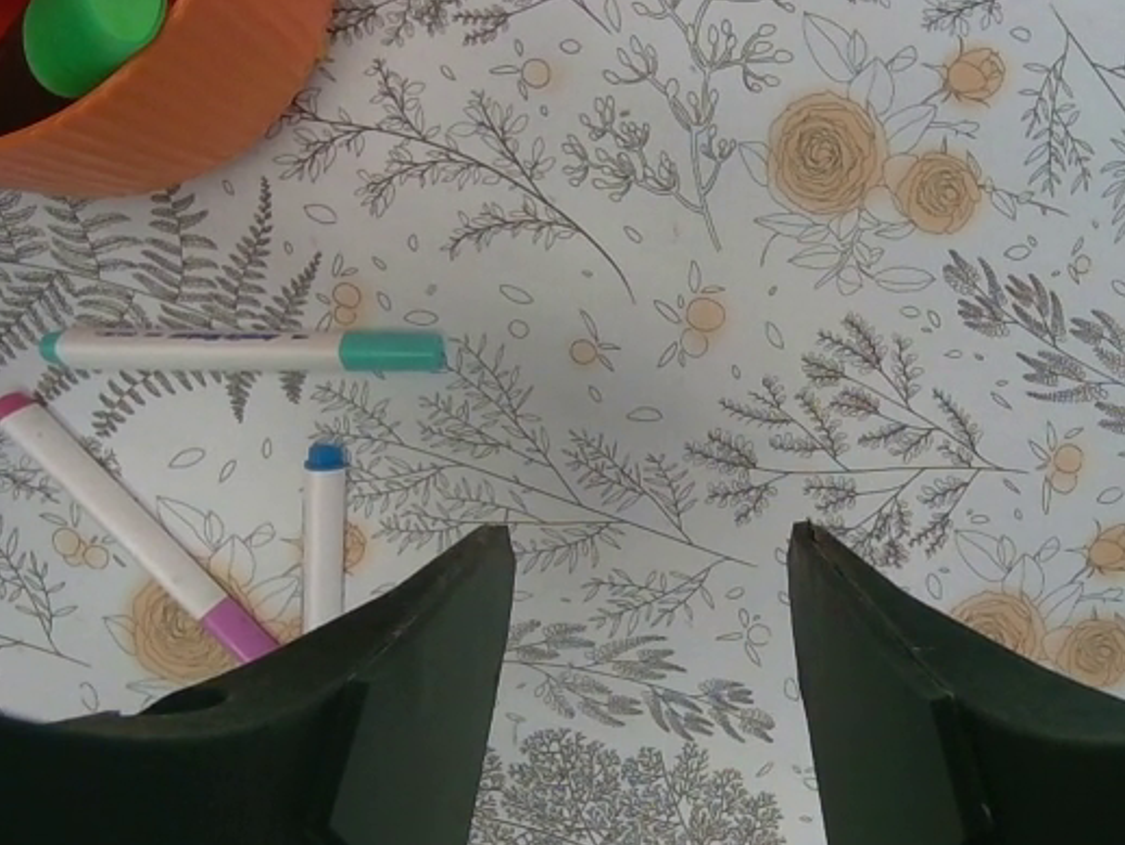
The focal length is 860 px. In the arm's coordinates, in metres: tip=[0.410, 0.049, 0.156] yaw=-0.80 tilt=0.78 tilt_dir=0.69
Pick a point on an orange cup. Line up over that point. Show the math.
Orange cup: at (237, 46)
Going straight down, the gripper lands at: (623, 450)
Error right in the picture ≈ -0.093 m
Error up in the picture ≈ 0.105 m
Picture right, in the arm's axes = (cos(yaw), sin(yaw)) = (cos(-0.80), sin(-0.80)) = (0.697, -0.717)
Picture up, in the arm's axes = (-sin(yaw), cos(yaw)) = (0.717, 0.697)
Move = error right × picture right + error up × picture up = -0.093 × (0.697, -0.717) + 0.105 × (0.717, 0.697) = (0.010, 0.140) m
Target = tip + move = (0.410, 0.049) + (0.010, 0.140) = (0.420, 0.189) m
Distance to move = √(0.010² + 0.140²) = 0.140 m
Lined up to begin with (within 0.02 m)? 0.140 ≥ 0.02, so no
